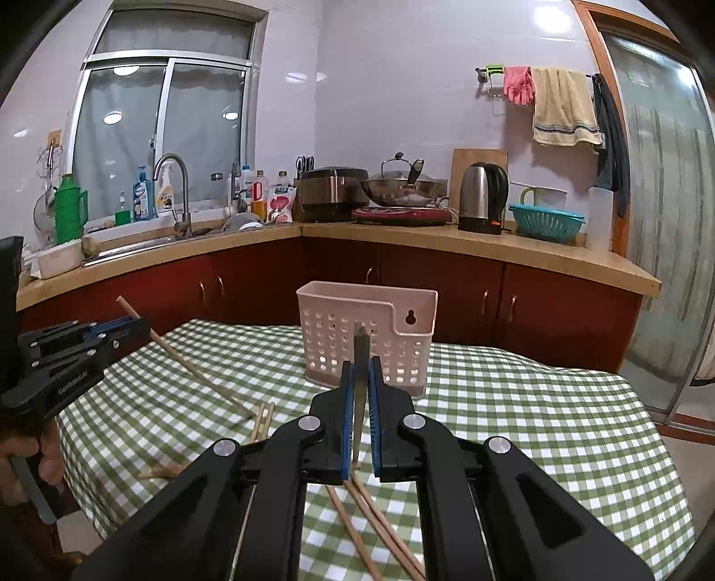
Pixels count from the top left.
The spot at (x=208, y=303) or the kitchen counter at (x=492, y=246), which one's closer? kitchen counter at (x=492, y=246)
If I'm looking through this camera, how far away is the spot at (x=399, y=232)? (Unit: millimeters) Digits only. 715
What depth does the camera see the spot at (x=461, y=435) at? (Unit: millimeters) Digits only. 290
Quick one: how much further out is the spot at (x=214, y=124) than the spot at (x=461, y=285)? (Unit: millimeters) Digits only. 531
Work out how far the spot at (x=333, y=255) is from the camera's viewpoint. (Unit: millimeters) Digits only. 911
